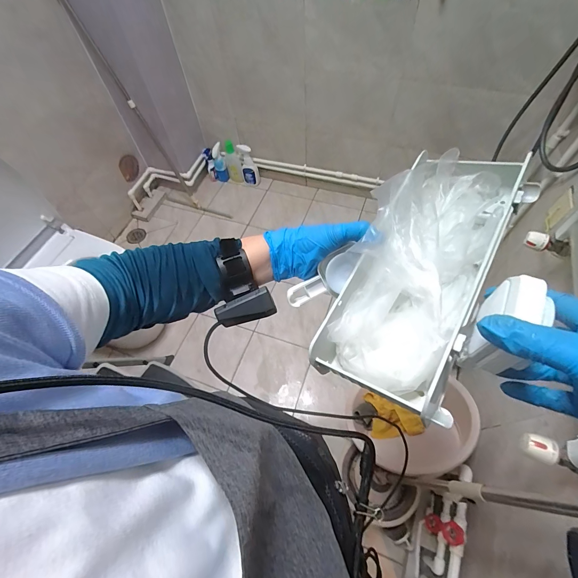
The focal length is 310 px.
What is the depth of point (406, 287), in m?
0.31
